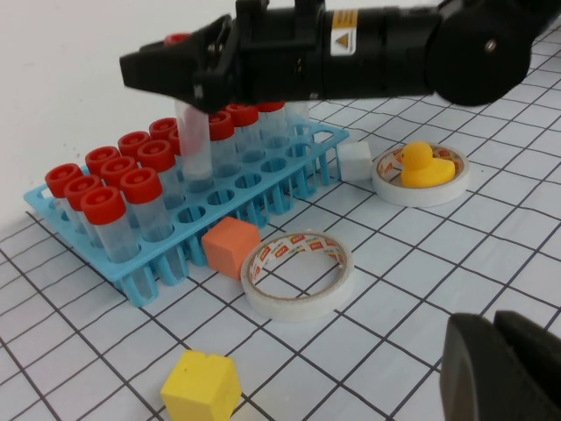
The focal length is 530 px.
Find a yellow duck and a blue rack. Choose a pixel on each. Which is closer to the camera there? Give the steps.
Yellow duck: at (429, 166), depth ~ 50.6 cm
Blue rack: at (132, 281), depth ~ 42.5 cm
Compare the depths: 42.5 < 50.6
Closer: blue rack
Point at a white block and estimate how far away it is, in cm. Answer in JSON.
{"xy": [355, 161], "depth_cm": 54.3}
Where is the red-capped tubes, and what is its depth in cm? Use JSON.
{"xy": [106, 206], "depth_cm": 38.3}
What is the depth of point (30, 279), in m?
0.50
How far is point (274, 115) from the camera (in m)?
0.51
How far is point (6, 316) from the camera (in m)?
0.46
